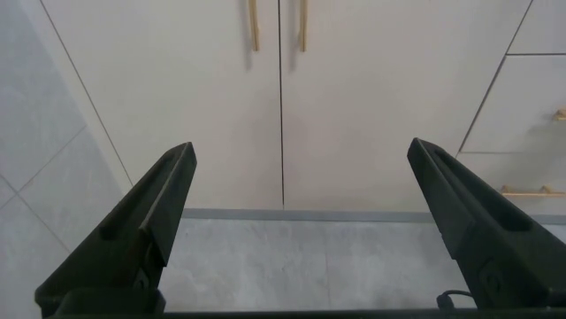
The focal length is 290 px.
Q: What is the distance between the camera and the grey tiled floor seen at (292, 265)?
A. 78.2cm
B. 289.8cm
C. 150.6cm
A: A
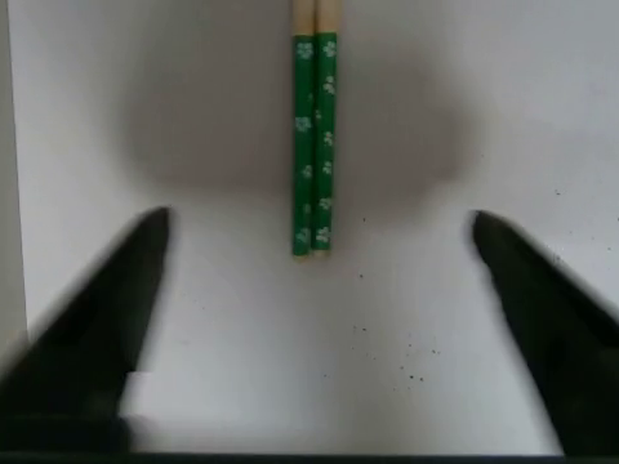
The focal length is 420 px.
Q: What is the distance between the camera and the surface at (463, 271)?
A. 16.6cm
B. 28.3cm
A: A
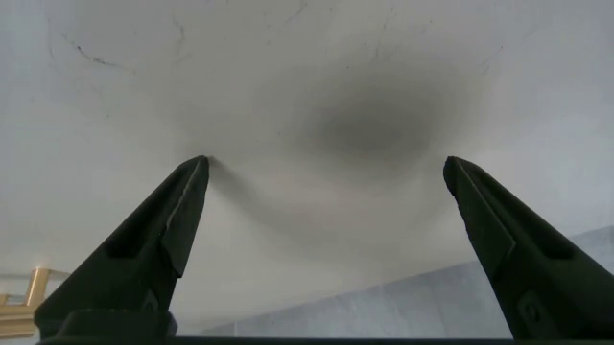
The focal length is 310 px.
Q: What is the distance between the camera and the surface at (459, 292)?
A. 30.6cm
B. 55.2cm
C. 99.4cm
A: B
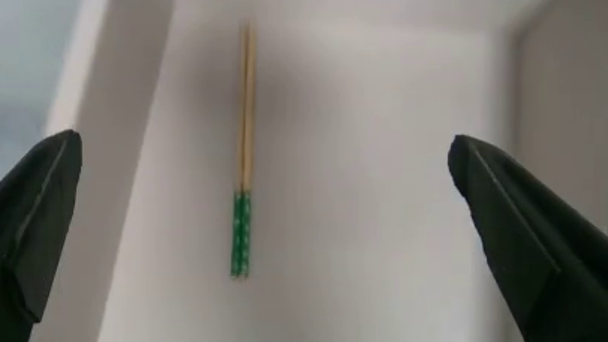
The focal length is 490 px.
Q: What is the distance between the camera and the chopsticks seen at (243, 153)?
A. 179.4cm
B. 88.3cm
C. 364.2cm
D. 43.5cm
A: D
